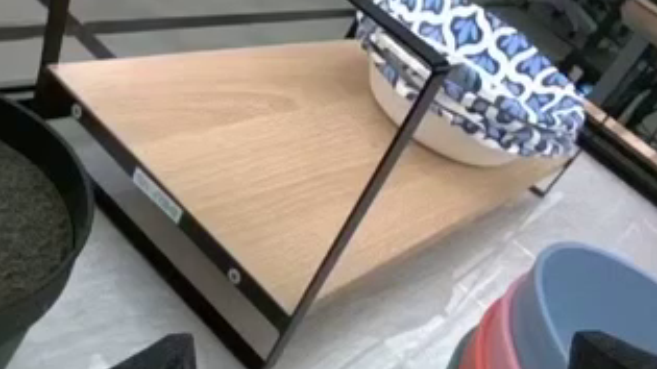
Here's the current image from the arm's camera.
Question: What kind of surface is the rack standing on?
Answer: It is standing on a light grey floor that looks tiled.

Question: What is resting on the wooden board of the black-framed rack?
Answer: A pale bowl-like container with a blue and white patterned cloth is resting on it.

Question: How far is the spot at pixel [49, 207] from me, looking through this camera?
Answer: 22.8 centimeters.

Question: From the camera, how far is the spot at pixel [422, 332]?
Answer: 38.9 centimeters.

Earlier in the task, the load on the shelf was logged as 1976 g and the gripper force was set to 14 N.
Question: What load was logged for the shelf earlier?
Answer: The load logged for the shelf was 1976 g.

Question: Which is the closer of the two, the spot at pixel [19, 257] or the shelf plank at [255, 136]?
Answer: The spot at pixel [19, 257].

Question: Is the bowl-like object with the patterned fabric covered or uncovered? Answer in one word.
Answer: Covered

